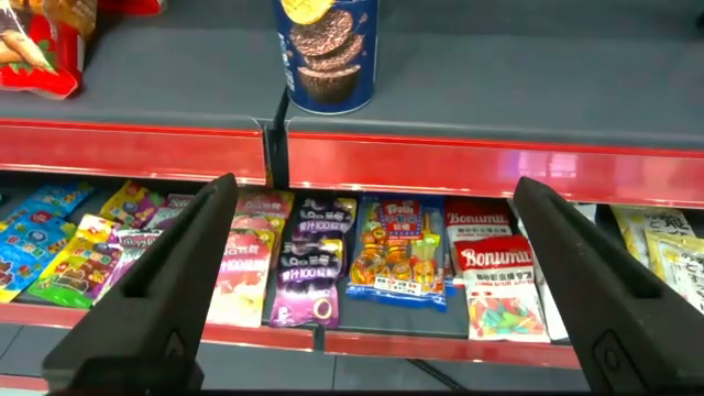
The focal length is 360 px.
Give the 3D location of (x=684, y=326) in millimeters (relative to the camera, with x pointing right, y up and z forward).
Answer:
(67, -24, 72)

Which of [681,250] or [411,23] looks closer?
[411,23]

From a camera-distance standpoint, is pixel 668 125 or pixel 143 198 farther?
pixel 143 198

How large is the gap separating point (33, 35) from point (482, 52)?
14.15 inches

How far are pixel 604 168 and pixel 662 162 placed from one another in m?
0.036

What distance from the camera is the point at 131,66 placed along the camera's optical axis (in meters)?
0.302

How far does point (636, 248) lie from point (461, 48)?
0.568 meters

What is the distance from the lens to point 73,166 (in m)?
0.280

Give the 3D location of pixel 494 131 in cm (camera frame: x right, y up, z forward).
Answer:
(9.6, 5.0, 24.2)

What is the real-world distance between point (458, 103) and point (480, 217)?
18.06 inches

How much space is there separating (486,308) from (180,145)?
1.654 ft

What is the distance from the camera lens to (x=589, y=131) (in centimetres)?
24.2

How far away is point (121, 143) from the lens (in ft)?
0.877

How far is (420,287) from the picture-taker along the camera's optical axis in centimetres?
57.8

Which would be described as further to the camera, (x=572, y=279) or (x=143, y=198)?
(x=143, y=198)

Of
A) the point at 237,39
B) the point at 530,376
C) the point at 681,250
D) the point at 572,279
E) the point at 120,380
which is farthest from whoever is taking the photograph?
the point at 530,376

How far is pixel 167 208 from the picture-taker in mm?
703

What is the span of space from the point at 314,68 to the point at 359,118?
44 millimetres

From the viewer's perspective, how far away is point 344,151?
248 mm

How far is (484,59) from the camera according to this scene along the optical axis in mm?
303

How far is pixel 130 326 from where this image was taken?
7.1 cm

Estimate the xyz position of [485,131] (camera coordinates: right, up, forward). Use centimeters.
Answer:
(9.0, 5.0, 24.3)

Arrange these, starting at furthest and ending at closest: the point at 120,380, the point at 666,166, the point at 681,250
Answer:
the point at 681,250 → the point at 666,166 → the point at 120,380
